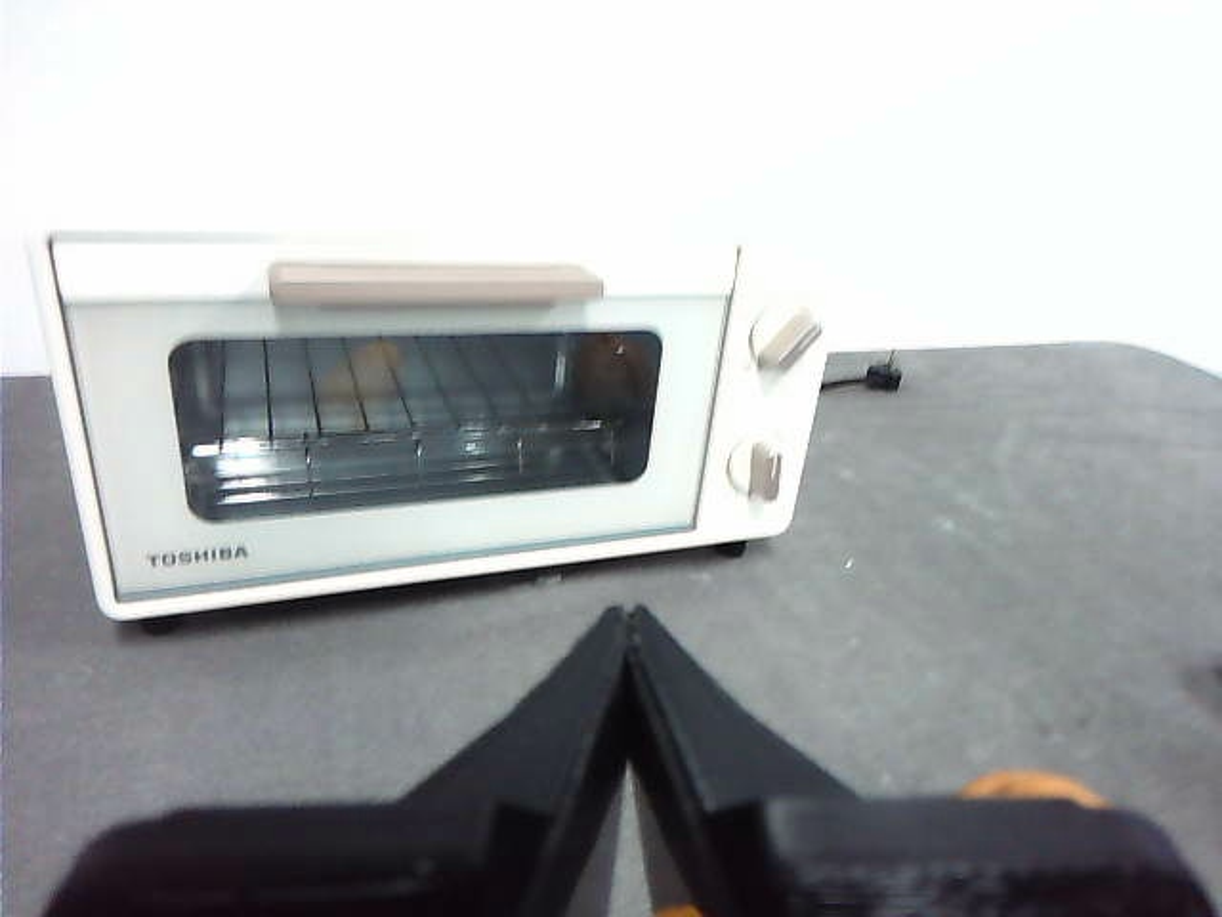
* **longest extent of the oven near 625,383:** 33.8 centimetres
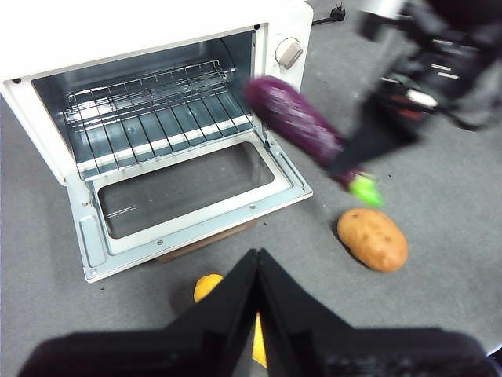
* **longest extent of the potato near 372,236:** 9.1 centimetres
